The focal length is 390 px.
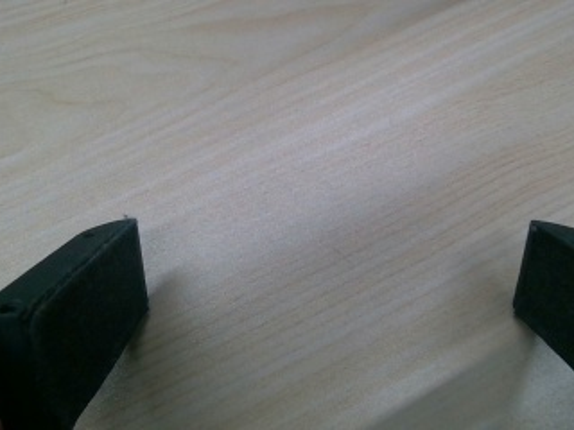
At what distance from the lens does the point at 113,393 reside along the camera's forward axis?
92 millimetres

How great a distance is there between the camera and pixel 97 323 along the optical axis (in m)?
0.071

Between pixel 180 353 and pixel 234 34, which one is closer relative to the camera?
pixel 180 353

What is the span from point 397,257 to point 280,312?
35 millimetres

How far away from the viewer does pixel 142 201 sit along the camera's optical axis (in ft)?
0.373

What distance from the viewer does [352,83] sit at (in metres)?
0.131

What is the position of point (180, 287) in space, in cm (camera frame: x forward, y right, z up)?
(10.2, -2.8, -1.9)

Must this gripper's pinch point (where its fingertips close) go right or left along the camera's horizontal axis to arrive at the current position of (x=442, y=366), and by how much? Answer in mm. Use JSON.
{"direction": "right", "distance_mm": 26}

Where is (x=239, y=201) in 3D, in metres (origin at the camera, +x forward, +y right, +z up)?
(0.113, -0.014, 0.004)

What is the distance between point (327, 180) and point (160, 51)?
0.258 feet

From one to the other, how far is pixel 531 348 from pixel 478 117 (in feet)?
0.234

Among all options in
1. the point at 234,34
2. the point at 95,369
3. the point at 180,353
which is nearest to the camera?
the point at 95,369

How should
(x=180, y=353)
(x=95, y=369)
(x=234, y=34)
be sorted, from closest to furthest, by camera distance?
(x=95, y=369) → (x=180, y=353) → (x=234, y=34)

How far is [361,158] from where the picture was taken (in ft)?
0.388

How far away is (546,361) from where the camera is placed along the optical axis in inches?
3.65

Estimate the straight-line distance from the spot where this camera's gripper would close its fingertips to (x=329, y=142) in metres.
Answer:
0.031

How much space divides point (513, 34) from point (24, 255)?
176mm

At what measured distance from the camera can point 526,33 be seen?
0.140 meters

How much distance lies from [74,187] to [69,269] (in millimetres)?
59

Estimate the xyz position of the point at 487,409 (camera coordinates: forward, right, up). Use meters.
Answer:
(0.089, 0.046, -0.045)

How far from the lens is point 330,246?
10.6 centimetres

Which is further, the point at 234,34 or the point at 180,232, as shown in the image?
the point at 234,34

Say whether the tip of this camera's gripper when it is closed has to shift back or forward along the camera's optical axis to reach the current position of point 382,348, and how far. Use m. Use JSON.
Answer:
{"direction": "back", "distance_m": 0.018}

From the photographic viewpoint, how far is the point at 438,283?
0.101 meters

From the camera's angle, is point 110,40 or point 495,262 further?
point 110,40

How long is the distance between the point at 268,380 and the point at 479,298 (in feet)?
0.189

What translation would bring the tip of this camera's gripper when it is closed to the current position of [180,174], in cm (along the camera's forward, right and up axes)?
(0.4, -4.4, 2.0)
